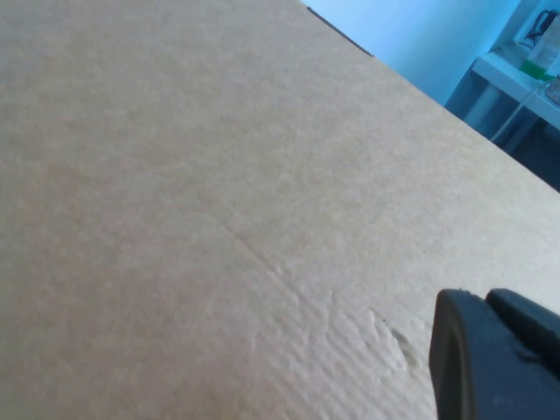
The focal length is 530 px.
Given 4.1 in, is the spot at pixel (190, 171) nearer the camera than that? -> no
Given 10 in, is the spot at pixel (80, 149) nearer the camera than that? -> yes
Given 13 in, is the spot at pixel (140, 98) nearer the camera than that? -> yes
